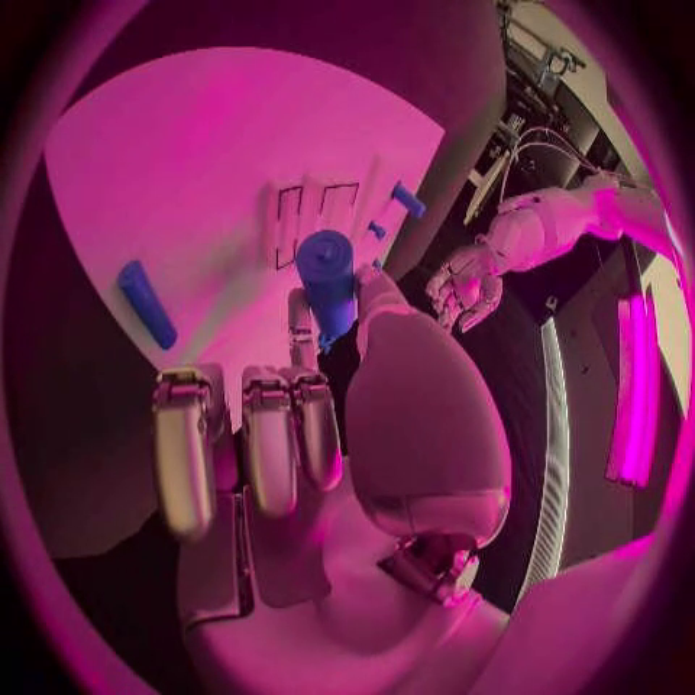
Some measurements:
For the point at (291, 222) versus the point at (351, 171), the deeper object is the point at (351, 171).
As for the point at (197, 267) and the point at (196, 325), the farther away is the point at (196, 325).
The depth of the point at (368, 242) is 26 cm.
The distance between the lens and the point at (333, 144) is 11 cm.
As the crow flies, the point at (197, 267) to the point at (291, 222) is 7 cm.
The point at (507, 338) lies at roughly 129 cm from the camera.
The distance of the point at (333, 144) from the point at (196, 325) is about 15 cm.
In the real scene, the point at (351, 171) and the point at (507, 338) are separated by 181 cm, point to point.
